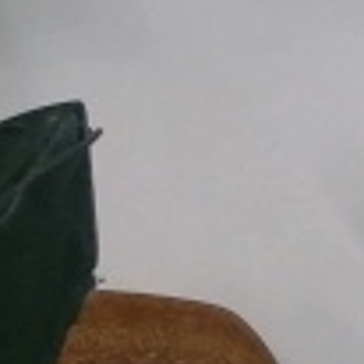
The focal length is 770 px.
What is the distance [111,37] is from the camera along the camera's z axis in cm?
37.3

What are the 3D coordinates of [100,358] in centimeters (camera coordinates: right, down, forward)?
(-1.8, 4.2, 19.6)

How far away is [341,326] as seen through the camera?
0.248m

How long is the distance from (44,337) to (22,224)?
0.048 ft

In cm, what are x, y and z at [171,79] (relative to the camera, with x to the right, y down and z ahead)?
(-0.4, -4.6, 34.7)

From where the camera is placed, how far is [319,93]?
13.14 inches

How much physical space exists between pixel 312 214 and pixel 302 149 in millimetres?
35

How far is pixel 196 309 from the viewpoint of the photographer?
0.704 feet

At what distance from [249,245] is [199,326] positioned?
0.239 ft

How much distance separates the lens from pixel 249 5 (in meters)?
0.388

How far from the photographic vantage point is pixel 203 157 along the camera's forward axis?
30.9 cm

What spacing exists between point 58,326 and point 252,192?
0.681 feet

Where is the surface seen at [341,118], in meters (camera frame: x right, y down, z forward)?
(0.068, -0.027, 0.321)

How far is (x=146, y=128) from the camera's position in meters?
0.324

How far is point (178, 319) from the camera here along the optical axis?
8.22 inches

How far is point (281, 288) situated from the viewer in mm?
261

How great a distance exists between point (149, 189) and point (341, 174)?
2.90 inches
